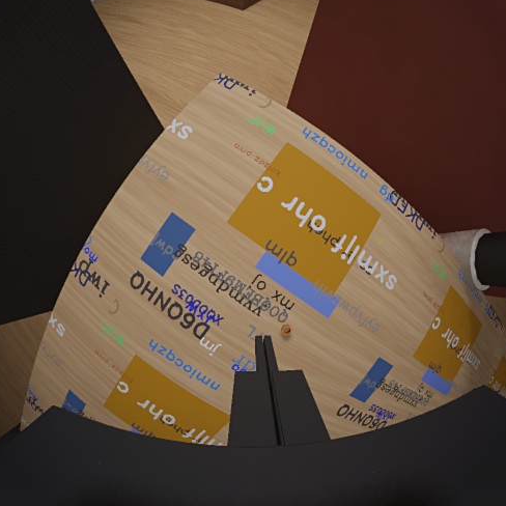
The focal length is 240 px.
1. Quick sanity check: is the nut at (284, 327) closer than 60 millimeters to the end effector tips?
No
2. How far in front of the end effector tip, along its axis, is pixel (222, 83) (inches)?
3.5
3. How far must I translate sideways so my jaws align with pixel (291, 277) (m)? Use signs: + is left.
-0.033
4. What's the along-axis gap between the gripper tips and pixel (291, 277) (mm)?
78
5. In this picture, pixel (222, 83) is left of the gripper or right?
left
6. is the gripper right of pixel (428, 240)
No
